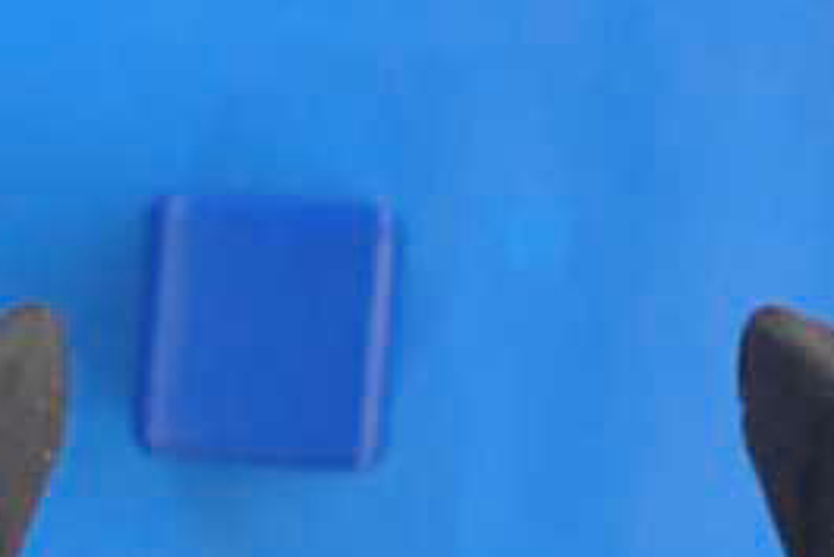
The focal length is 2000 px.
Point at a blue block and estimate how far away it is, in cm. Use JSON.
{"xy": [272, 328], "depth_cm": 29.9}
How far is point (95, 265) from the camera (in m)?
0.34
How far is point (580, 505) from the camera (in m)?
0.34
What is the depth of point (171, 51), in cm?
33.7
